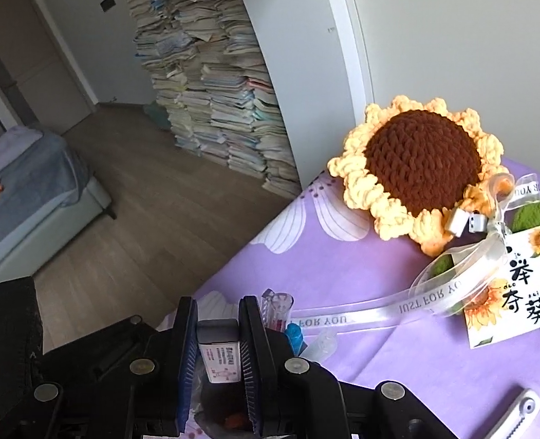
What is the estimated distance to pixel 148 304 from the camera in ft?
3.273

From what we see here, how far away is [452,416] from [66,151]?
1.463 m

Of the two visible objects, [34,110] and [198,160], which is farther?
[34,110]

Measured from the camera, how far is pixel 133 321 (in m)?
0.184

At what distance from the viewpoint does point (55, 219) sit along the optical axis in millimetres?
1165

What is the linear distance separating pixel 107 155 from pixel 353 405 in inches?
91.82

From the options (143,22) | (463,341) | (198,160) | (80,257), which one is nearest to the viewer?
(463,341)

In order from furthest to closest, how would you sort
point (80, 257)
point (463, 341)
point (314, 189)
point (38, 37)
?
1. point (38, 37)
2. point (80, 257)
3. point (314, 189)
4. point (463, 341)

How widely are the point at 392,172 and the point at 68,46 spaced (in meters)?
3.895

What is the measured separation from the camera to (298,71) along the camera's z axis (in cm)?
69.1

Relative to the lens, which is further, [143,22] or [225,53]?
[143,22]

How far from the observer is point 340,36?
1.811ft

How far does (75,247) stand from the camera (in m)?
1.335

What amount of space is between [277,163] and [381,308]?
93.9 centimetres

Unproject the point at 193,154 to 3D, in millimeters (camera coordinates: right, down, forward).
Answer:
(-401, -350, 1640)

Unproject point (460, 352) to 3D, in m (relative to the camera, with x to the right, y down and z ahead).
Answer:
(0.165, 0.108, 0.215)

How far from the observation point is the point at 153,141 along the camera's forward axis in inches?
75.99

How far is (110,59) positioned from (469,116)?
111.81 inches

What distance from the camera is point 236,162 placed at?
1379 millimetres

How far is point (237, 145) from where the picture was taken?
4.218ft

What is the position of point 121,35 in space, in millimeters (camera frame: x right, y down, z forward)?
(-1037, -1384, 1868)

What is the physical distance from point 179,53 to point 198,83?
0.151 metres

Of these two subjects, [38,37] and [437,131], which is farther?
[38,37]
